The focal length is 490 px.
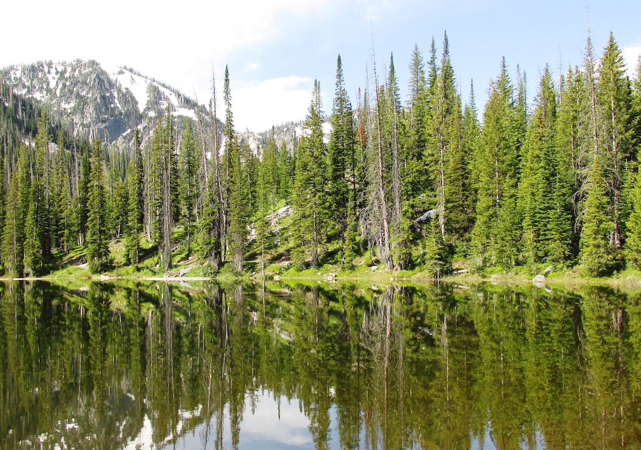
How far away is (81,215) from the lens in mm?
73070

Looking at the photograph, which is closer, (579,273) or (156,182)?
(579,273)

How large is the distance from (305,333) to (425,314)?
23.5ft

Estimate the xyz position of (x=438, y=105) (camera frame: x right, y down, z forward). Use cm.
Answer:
(1470, -1490, 6416)

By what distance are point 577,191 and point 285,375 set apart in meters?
43.1

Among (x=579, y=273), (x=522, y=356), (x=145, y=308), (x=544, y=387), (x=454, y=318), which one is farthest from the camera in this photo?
(x=579, y=273)

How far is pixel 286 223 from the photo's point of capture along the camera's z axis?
220ft

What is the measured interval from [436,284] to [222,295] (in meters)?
18.3

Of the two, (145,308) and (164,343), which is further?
(145,308)

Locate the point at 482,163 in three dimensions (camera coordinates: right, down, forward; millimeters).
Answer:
(17710, -6714, 55933)

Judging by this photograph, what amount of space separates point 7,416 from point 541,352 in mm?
14605

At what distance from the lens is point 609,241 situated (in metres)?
41.3

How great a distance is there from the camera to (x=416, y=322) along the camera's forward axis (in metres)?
22.0

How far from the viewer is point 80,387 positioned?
1240cm

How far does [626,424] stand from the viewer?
909 cm

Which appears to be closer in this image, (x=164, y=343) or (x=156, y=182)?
(x=164, y=343)

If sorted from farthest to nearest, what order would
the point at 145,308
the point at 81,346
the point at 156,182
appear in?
the point at 156,182 > the point at 145,308 > the point at 81,346

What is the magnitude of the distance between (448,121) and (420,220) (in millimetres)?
14371

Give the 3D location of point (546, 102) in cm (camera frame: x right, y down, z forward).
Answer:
(2781, -1496, 6376)

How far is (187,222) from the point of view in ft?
210

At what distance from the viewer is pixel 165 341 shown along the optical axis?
18743 mm

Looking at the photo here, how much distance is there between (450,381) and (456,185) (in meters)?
43.9

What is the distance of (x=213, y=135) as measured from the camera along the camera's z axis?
5798 cm
